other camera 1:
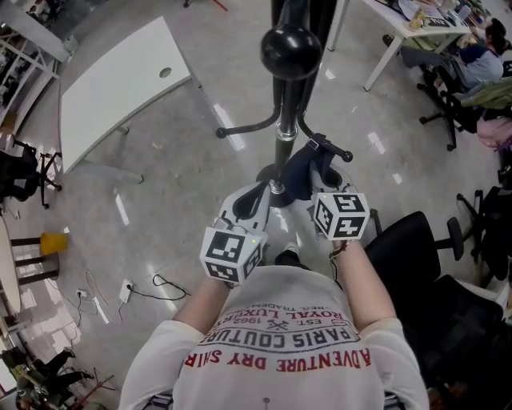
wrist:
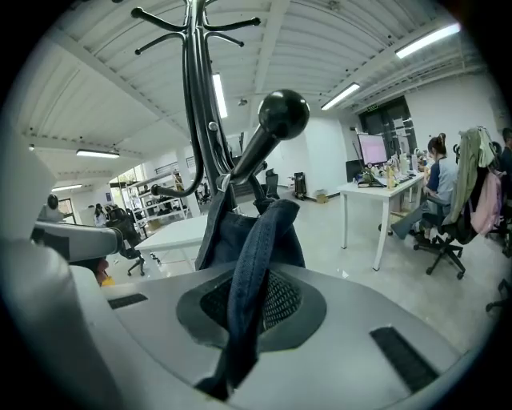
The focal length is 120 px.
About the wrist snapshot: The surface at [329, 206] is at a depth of 2.65 m.
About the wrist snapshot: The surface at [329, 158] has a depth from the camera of 2.99 m.
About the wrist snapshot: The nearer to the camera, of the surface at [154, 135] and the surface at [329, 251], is the surface at [329, 251].
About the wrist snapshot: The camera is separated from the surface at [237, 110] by 2.71 m.
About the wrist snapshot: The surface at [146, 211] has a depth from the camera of 3.34 m.
